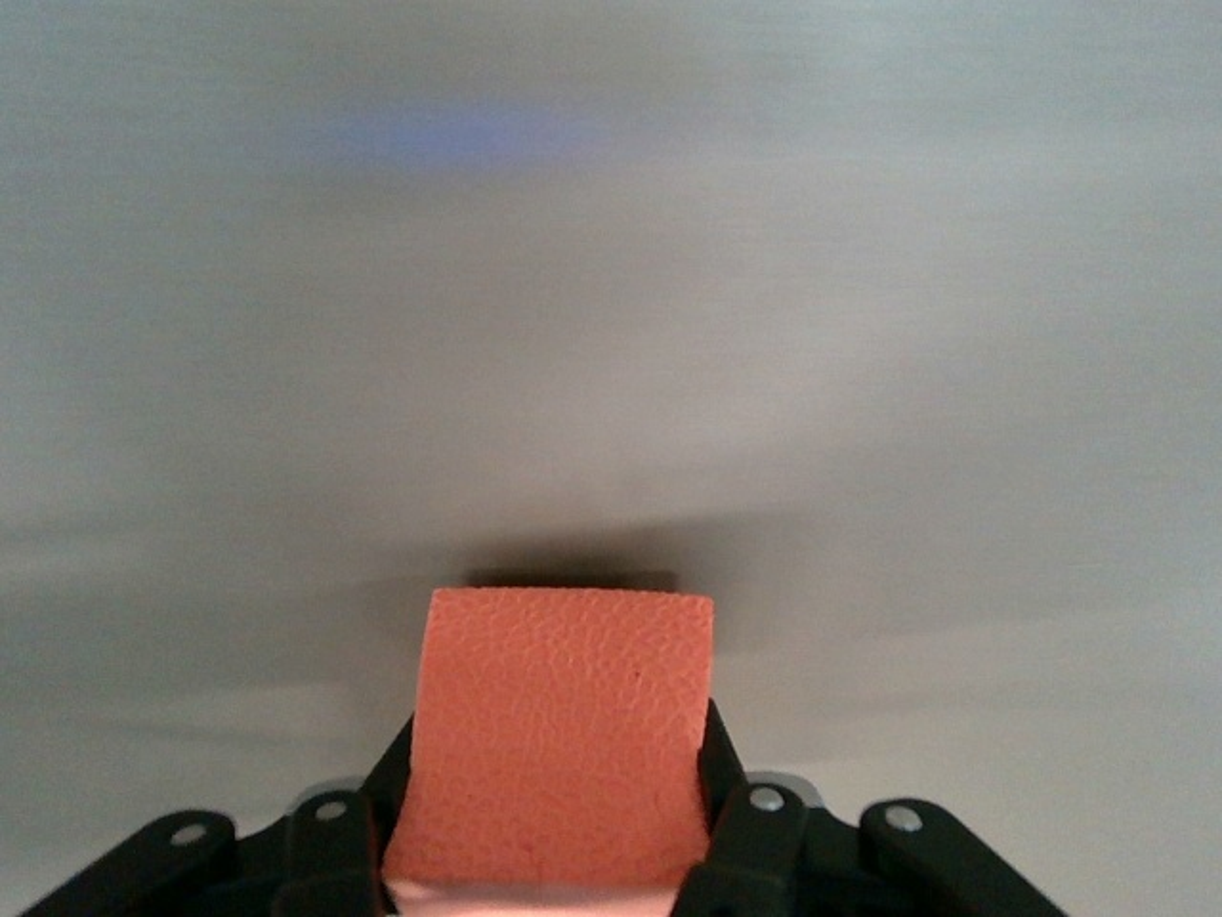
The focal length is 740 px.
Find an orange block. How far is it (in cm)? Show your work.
Position in the image: (562, 698)
Opposite edges: (415, 733), (702, 739)
Size in the image = √((702 - 415)² + (739 - 733)²) = 287 px
Physical size ≈ 4.8 cm
Depth = focal length × physical size / size in the image = 740 × 4.8 / 287 = 12.4 cm
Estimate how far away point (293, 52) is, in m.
0.109
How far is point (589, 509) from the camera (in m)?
0.156
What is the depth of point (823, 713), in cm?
19.6
